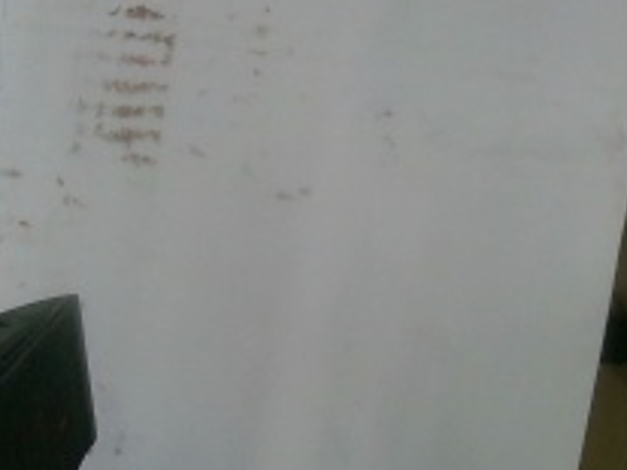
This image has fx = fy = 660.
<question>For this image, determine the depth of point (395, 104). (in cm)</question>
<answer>Roughly 31.1 cm from the viewpoint.</answer>
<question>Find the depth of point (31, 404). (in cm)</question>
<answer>7.9 cm from the camera.</answer>
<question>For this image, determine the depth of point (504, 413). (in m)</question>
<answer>Roughly 0.312 m.</answer>
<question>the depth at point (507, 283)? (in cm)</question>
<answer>Roughly 31.2 cm from the viewpoint.</answer>
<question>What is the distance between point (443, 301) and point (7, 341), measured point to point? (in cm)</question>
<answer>The distance is about 25.2 cm.</answer>
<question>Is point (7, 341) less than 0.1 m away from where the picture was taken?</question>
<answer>Yes</answer>
